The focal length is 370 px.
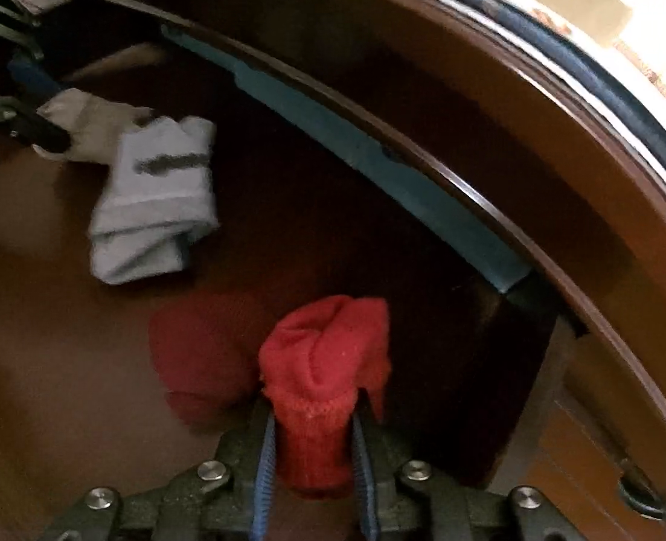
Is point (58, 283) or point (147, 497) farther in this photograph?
point (58, 283)

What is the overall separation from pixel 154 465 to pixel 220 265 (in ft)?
0.341

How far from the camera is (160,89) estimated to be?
0.247 meters

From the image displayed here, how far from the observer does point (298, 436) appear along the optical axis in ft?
0.315

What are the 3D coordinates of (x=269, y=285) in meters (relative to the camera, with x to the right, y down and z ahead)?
(-0.032, 0.008, 0.188)

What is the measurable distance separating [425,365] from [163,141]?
0.595ft

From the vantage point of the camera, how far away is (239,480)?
7.2 cm

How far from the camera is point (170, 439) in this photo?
0.459 feet

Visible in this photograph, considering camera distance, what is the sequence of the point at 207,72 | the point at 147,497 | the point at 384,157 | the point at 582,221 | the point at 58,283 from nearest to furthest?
the point at 147,497, the point at 582,221, the point at 58,283, the point at 384,157, the point at 207,72

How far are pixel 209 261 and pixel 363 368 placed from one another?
0.364ft

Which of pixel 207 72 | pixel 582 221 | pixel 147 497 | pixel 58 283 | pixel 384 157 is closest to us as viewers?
pixel 147 497

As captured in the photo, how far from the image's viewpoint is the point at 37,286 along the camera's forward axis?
155mm

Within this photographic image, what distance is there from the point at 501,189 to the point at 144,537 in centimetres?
13.1

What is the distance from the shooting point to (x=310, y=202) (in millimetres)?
221

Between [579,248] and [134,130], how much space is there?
0.209m

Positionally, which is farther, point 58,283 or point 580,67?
point 58,283

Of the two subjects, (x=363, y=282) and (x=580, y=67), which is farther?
(x=363, y=282)

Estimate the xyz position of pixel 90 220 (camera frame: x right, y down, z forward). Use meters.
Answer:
(-0.138, -0.032, 0.180)

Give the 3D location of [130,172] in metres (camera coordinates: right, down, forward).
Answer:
(-0.099, -0.050, 0.160)

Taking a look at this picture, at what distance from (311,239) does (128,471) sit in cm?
15.2

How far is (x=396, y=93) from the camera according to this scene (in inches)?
4.15

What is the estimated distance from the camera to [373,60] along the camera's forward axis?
9.9cm

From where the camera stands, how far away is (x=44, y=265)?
161mm
